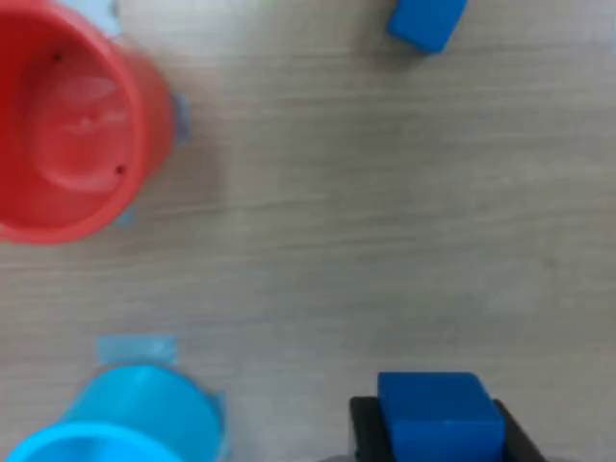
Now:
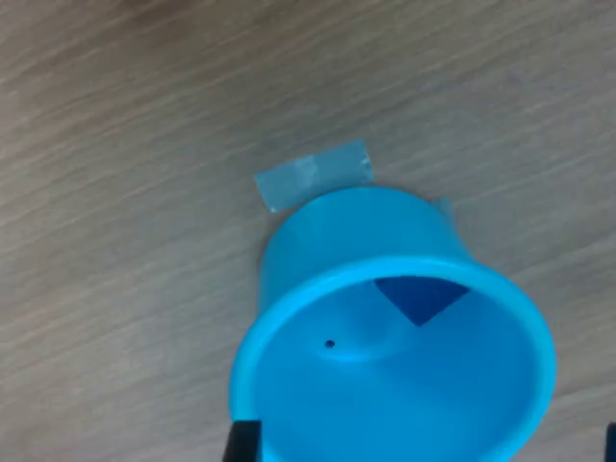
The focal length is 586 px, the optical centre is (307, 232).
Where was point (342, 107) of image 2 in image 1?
[166, 312]
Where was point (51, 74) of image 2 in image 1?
out of view
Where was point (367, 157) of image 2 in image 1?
[174, 350]
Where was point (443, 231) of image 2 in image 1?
[188, 419]
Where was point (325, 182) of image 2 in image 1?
[143, 356]
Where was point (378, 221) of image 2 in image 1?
[146, 399]
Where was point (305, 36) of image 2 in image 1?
[154, 264]
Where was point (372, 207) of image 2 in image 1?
[155, 387]
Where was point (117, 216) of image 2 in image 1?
out of view
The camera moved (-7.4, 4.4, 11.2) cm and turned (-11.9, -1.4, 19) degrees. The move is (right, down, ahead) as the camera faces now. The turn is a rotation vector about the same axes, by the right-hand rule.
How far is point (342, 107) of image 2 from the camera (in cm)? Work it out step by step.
In image 1: (166, 312)
Lens distortion: small
Without the rotation = (166, 312) rotated by (11.9, 1.4, -19) degrees = (196, 230)
Shift in x = 196 − 342 = -146 px
Pixels from centre = 196 − 307 = -111 px
Depth = (focal length × move right − pixels from centre × move ahead) / shift = (586 × (-7.4) − (-111) × 11.2) / (-146) = (-4336.4 − (-1243.2)) / (-146) = -3093.2 / (-146) = 21.2 cm
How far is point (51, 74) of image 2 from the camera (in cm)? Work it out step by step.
In image 1: out of view, so can't triangulate
Depth ≈ 20.3 cm
